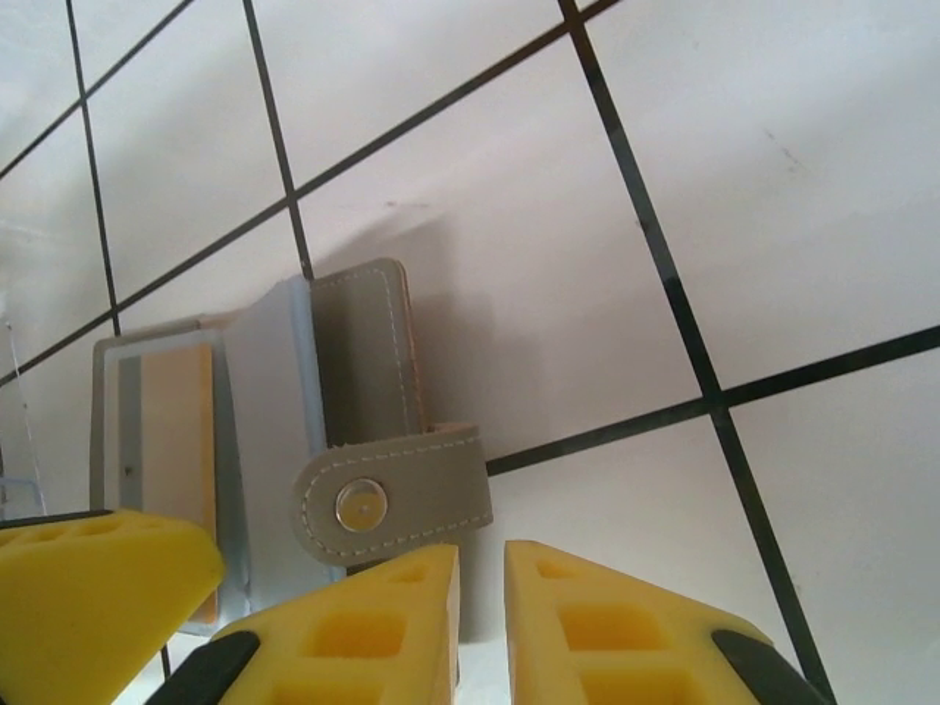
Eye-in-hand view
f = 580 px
**Question:** When swapping the snap strap at column 394, row 507 and the tan card at column 179, row 426, which object travels toward the right of the frame: the tan card at column 179, row 426 or the snap strap at column 394, row 507? Answer in JSON.
**Answer:** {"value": "the tan card"}

**Question:** When painting this scene from back to front, would the tan card at column 179, row 426 be painted after the snap strap at column 394, row 507? Answer in JSON.
**Answer:** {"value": "no"}

**Question:** If this were one lens of a stereo pair, which would show the smaller disparity between left and right images: the tan card at column 179, row 426 or the snap strap at column 394, row 507? Answer in JSON.
**Answer:** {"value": "the tan card"}

**Question:** Which should a helper touch first if told to work through the objects from right to left in this photo, the tan card at column 179, row 426 or the snap strap at column 394, row 507? Answer in JSON.
**Answer:** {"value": "the snap strap"}

